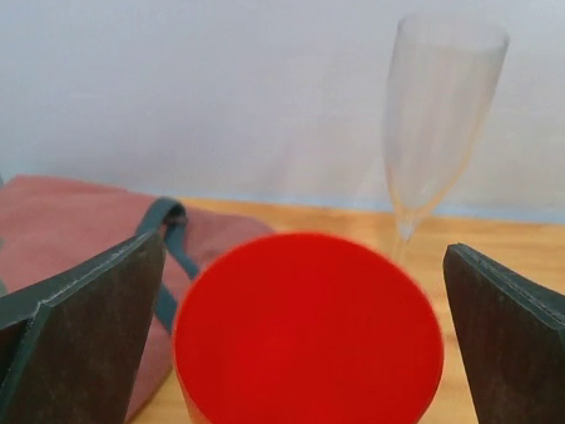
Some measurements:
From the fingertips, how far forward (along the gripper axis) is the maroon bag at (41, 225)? 0.128 m.
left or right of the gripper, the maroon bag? Left.
